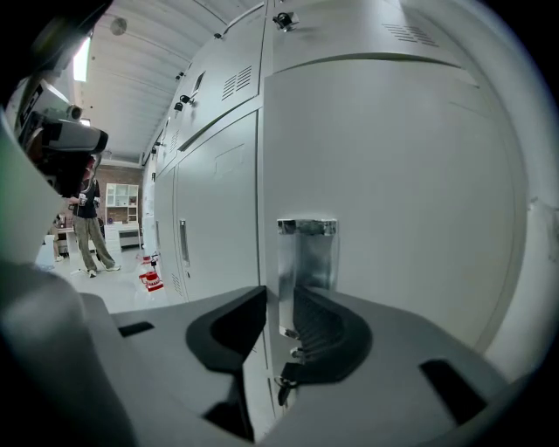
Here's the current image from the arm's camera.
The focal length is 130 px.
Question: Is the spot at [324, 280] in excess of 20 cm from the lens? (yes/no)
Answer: No.

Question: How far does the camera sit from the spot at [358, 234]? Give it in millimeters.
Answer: ~99 mm.

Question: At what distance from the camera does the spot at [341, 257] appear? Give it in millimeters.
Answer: ~113 mm.

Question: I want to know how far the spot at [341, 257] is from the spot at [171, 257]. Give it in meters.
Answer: ~0.439 m.

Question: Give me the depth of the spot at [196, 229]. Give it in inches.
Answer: ~8.8 in.

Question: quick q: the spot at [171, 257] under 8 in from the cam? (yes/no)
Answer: No.

